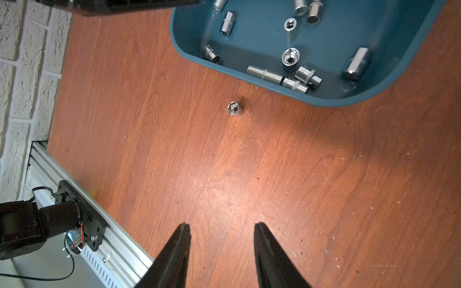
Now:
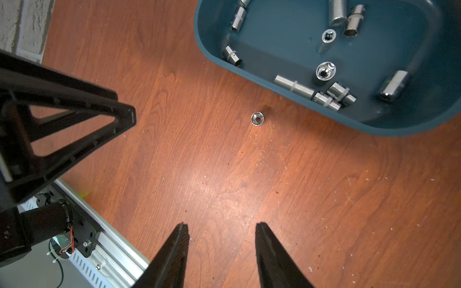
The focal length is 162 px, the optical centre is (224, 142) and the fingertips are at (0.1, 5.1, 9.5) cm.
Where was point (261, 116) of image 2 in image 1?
[237, 105]
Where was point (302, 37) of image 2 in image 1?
[271, 30]
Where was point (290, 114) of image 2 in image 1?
[265, 102]
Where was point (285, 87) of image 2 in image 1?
[256, 76]
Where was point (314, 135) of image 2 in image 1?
[288, 119]
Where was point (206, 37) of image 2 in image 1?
[183, 40]
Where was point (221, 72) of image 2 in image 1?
[203, 70]
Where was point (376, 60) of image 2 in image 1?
[339, 42]
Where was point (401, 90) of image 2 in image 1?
[364, 67]
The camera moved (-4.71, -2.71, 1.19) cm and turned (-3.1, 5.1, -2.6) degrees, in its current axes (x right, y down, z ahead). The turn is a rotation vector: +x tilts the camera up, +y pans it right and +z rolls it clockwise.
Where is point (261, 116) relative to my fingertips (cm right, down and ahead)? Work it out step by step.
In image 1: (237, 105)
Lens distortion: small
With the camera's turn undone = (237, 105) rotated by (3.1, -5.1, 2.6) degrees = (225, 96)
Disparity in x = 225 − 261 = -36 px
Pixels from centre = 225 − 224 = 1 px
Depth = (focal length × move right − pixels from centre × move ahead) ÷ disparity = (162 × (-4.71) − 1 × 1.19) ÷ (-36) = (-763.02 − 1.19) ÷ (-36) = -764.21 ÷ (-36) = 21.2 cm
Right of the camera ≈ 4.8 cm
Down from the camera ≈ -3.2 cm
Offset = (right, down, depth) − fingertips = (4.8, -3.2, 21.2) − (0.1, 5.1, 9.5) = (4.7, -8.3, 11.7) cm
If I closed now, would that point be between the fingertips? no
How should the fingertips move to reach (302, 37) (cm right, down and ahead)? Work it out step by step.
In image 1: (271, 30)
Lens distortion: small
With the camera's turn undone = (271, 30) rotated by (3.1, -5.1, 2.6) degrees = (263, 21)
Disparity in x = 263 − 302 = -39 px
Pixels from centre = 263 − 224 = 39 px
Depth = (focal length × move right − pixels from centre × move ahead) ÷ disparity = (162 × (-4.71) − 39 × 1.19) ÷ (-39) = (-763.02 − 46.41) ÷ (-39) = -809.43 ÷ (-39) = 20.8 cm
Right of the camera ≈ 10.0 cm
Down from the camera ≈ -12.7 cm
Offset = (right, down, depth) − fingertips = (10.0, -12.7, 20.8) − (0.1, 5.1, 9.5) = (9.9, -17.8, 11.3) cm
If I closed now, would that point be between the fingertips? no
